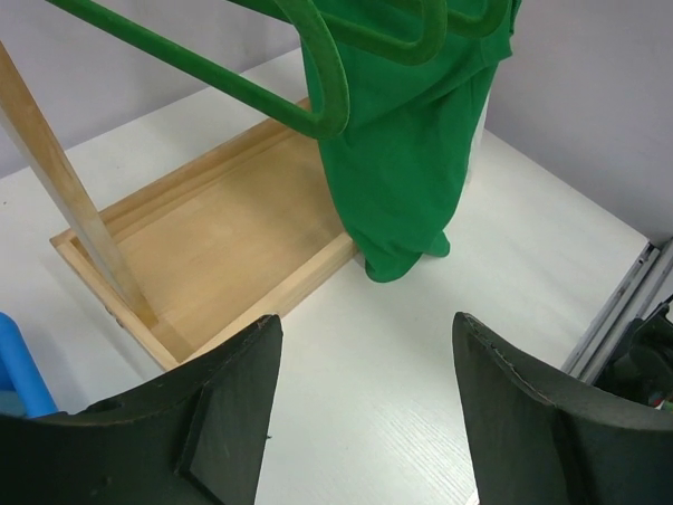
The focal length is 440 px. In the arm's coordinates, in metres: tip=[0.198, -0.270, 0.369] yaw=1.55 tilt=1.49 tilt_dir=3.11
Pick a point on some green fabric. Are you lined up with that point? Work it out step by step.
Green fabric: pixel (397, 162)
Spot straight below the gripper: (321, 489)
Offset right in the image ≈ 0.055 m
Offset up in the image ≈ 0.285 m
Image right, in the arm's axes = (cos(yaw), sin(yaw)) = (cos(1.55), sin(1.55)) = (0.021, 1.000)
Image up, in the arm's axes = (-sin(yaw), cos(yaw)) = (-1.000, 0.021)
Move = offset right × image right + offset up × image up = 0.055 × (0.021, 1.000) + 0.285 × (-1.000, 0.021) = (-0.284, 0.061) m
Target = tip + move = (0.198, -0.270) + (-0.284, 0.061) = (-0.086, -0.209) m
Distance to move = √((-0.284)² + 0.061²) = 0.290 m
Lined up (within 0.02 m)? 0.290 ≥ 0.02, so no
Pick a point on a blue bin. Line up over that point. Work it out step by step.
Blue bin: pixel (20, 379)
Spot straight below the gripper: (321, 489)
Offset right in the image ≈ -0.242 m
Offset up in the image ≈ 0.051 m
Image right, in the arm's axes = (cos(yaw), sin(yaw)) = (cos(1.55), sin(1.55)) = (0.021, 1.000)
Image up, in the arm's axes = (-sin(yaw), cos(yaw)) = (-1.000, 0.021)
Move = offset right × image right + offset up × image up = -0.242 × (0.021, 1.000) + 0.051 × (-1.000, 0.021) = (-0.056, -0.241) m
Target = tip + move = (0.198, -0.270) + (-0.056, -0.241) = (0.142, -0.511) m
Distance to move = √((-0.056)² + (-0.241)²) = 0.247 m
Lined up before moving (within 0.02 m)? 0.247 ≥ 0.02, so no
